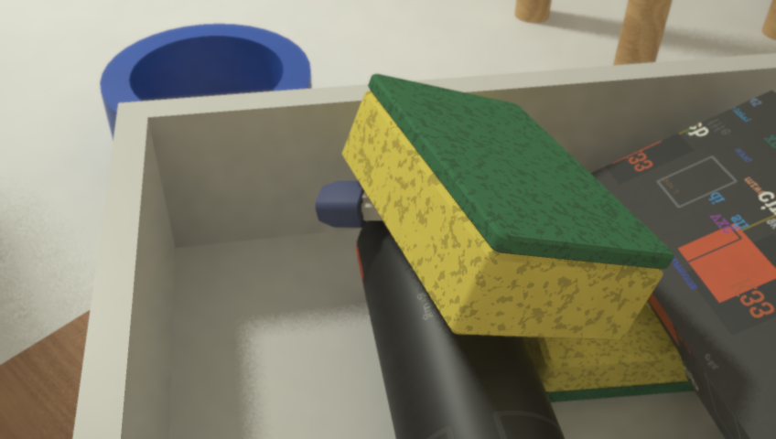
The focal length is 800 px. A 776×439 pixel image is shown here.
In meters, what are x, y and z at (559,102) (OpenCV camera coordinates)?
(0.076, -0.052, 0.354)

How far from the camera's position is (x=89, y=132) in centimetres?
44.3

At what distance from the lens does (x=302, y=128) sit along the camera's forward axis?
339 mm

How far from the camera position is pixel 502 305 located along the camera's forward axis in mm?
234

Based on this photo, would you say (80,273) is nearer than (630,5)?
Yes

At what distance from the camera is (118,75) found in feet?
1.304

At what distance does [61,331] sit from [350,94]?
0.512ft

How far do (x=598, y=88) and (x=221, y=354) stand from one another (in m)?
0.198

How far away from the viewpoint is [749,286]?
0.280 metres

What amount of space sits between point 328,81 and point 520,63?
0.123m

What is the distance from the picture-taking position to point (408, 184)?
0.869ft

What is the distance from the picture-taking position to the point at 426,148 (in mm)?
257

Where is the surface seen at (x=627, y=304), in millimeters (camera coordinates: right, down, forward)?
(76, 27, 256)

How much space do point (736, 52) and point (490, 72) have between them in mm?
168

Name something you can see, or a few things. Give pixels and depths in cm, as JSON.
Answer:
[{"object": "sponge", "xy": [500, 216], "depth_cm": 22.9}]

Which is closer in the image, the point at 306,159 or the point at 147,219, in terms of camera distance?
the point at 147,219

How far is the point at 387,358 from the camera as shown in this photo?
27.9 cm

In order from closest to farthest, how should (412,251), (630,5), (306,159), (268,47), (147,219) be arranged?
(412,251) → (147,219) → (306,159) → (268,47) → (630,5)
